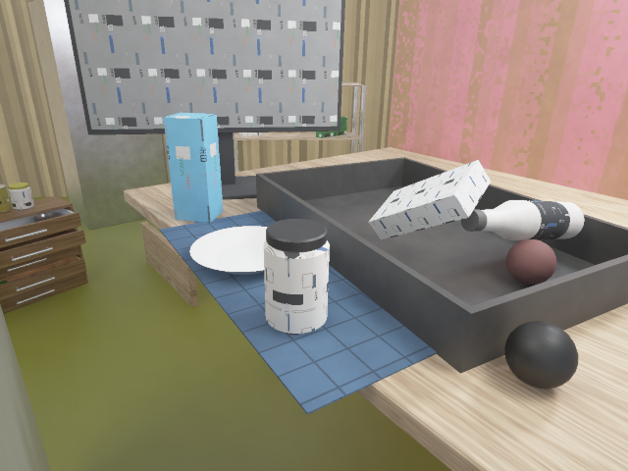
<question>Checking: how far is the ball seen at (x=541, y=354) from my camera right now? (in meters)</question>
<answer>0.413 m</answer>
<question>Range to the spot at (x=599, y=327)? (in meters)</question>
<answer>0.548 m</answer>
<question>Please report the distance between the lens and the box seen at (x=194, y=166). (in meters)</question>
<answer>0.812 m</answer>
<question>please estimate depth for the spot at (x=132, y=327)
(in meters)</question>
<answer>1.953 m</answer>
